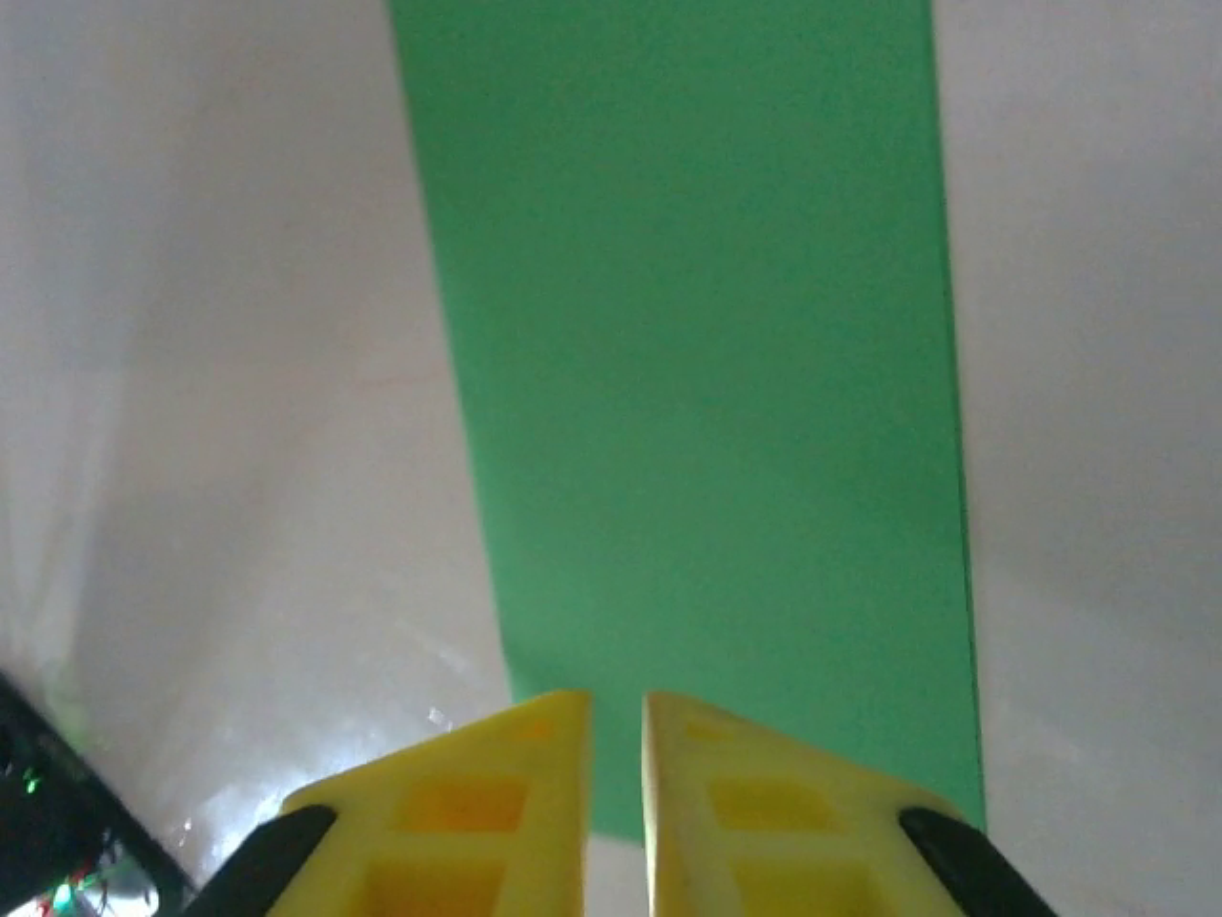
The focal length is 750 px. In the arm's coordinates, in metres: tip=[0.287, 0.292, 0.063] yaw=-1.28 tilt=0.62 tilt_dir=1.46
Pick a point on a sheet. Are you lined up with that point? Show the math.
Sheet: at (690, 384)
Where the gripper would land if it went straight down: (766, 596)
Gap right in the image ≈ -0.016 m
Gap up in the image ≈ 0.036 m
Image right, in the arm's axes = (cos(yaw), sin(yaw)) = (cos(-1.28), sin(-1.28)) = (0.287, -0.958)
Image up, in the arm's axes = (-sin(yaw), cos(yaw)) = (0.958, 0.287)
Move = gap right · image right + gap up · image up = -0.016 · (0.287, -0.958) + 0.036 · (0.958, 0.287) = (0.030, 0.026) m
New position = tip + move = (0.287, 0.292) + (0.030, 0.026) = (0.317, 0.318) m
Distance to move = √(0.030² + 0.026²) = 0.040 m
Lined up (within 0.02 m)? 0.040 ≥ 0.02, so no
